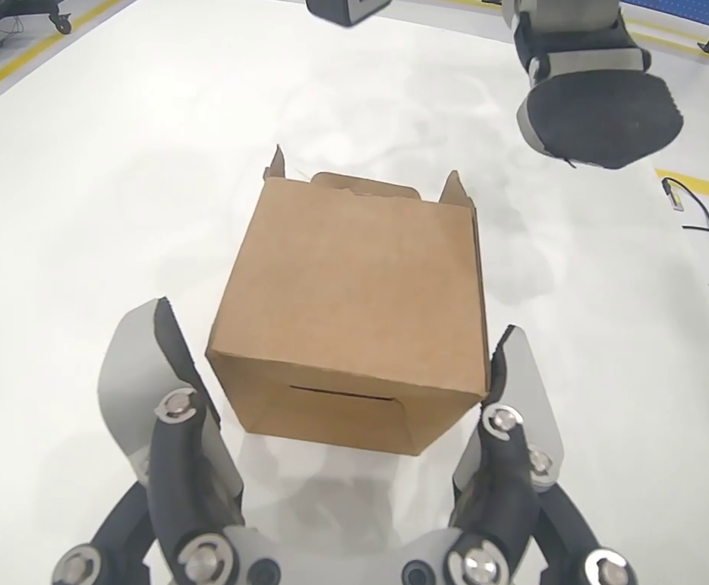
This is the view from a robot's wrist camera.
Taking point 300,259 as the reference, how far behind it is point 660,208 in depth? 185 millimetres
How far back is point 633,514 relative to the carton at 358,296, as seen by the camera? 43 millimetres
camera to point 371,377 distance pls 99 millimetres
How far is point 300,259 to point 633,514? 190 millimetres
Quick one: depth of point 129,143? 281 millimetres
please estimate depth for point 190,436 75 millimetres
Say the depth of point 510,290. 232 millimetres
